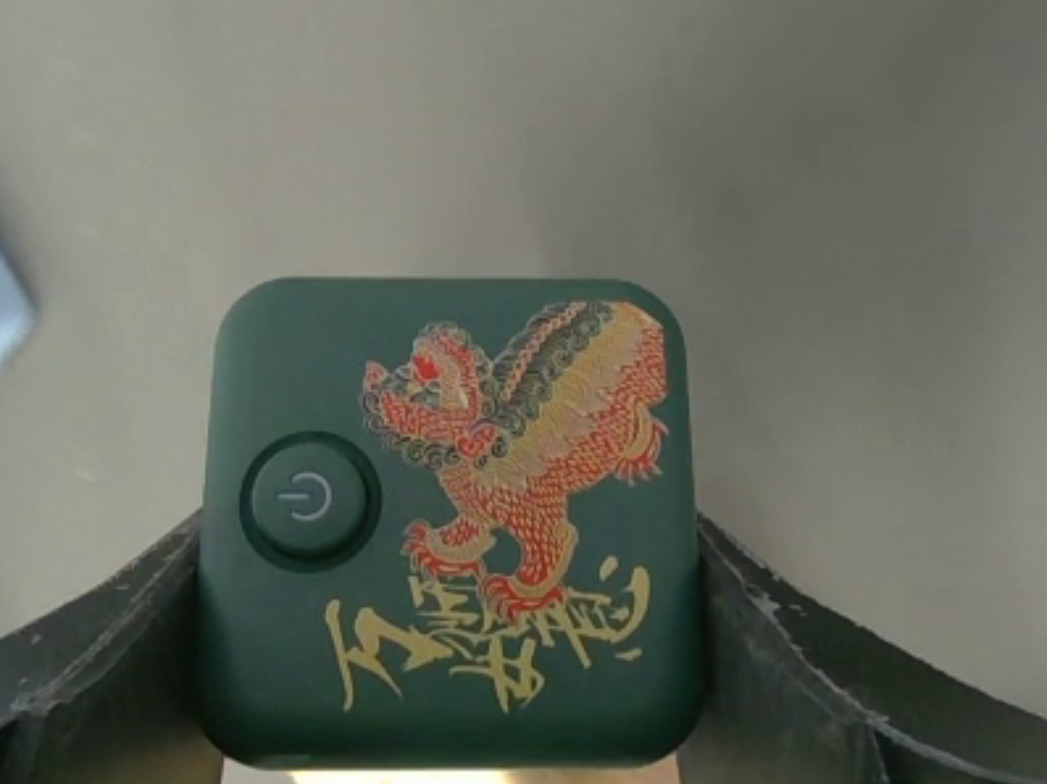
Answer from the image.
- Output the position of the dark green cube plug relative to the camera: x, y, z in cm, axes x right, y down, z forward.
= (-0.3, 1.9, 11.1)
